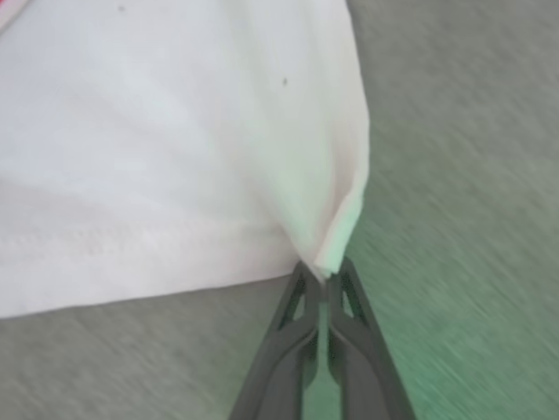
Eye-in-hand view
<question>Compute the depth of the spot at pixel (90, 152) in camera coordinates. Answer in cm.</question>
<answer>11.0 centimeters, roughly.</answer>
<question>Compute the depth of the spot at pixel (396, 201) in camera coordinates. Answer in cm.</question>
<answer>12.0 centimeters, roughly.</answer>
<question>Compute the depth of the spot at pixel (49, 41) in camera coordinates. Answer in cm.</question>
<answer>11.0 centimeters, roughly.</answer>
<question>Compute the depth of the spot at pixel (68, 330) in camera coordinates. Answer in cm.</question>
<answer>12.2 centimeters, roughly.</answer>
